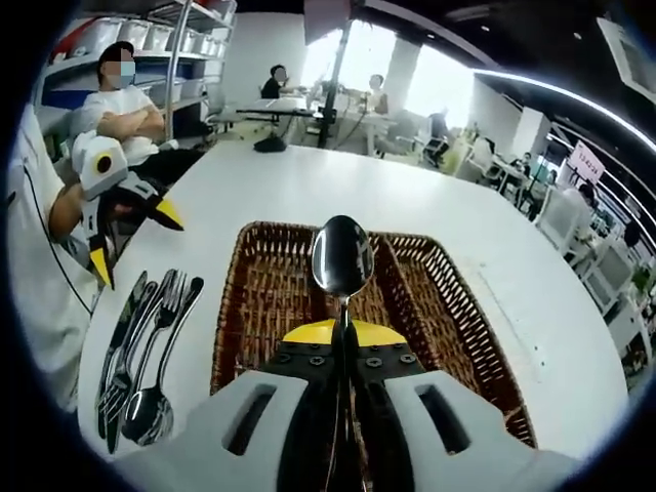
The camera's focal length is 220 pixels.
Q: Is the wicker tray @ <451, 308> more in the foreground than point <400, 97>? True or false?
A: True
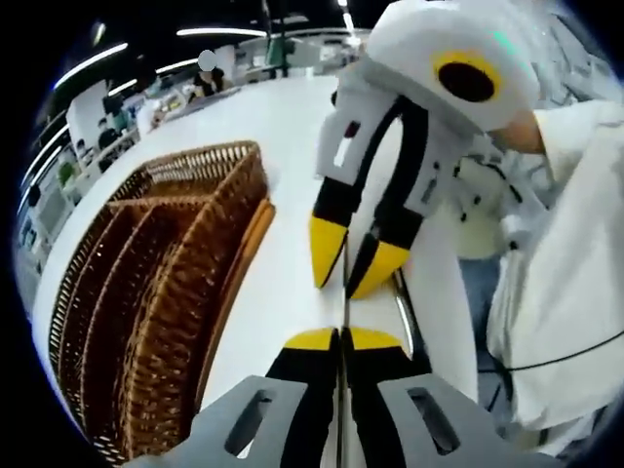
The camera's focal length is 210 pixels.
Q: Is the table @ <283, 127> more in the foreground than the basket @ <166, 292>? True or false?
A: False
